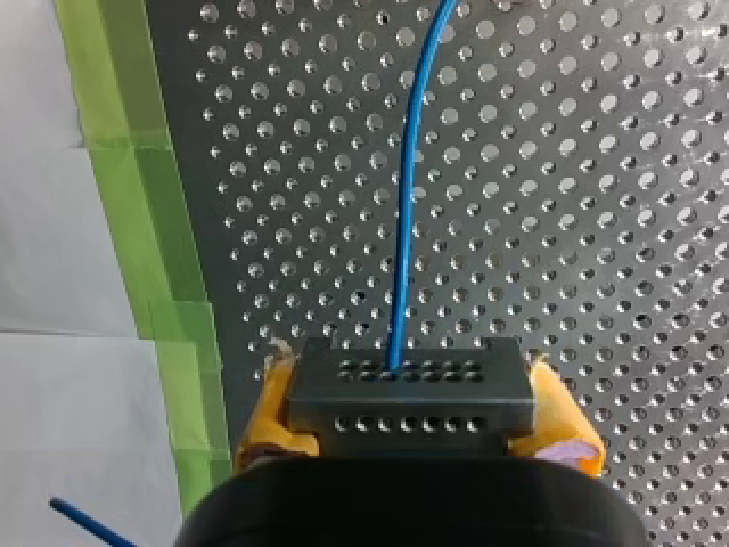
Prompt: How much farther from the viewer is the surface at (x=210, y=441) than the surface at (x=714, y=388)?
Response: 0.072 m.

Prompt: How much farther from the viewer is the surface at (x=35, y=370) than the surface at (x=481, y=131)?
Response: 0.110 m.

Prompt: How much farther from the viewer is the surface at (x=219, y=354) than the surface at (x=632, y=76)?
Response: 0.095 m.

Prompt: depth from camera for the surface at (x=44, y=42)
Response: 0.382 m.

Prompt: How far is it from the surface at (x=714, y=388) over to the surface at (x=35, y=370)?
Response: 0.427 m.

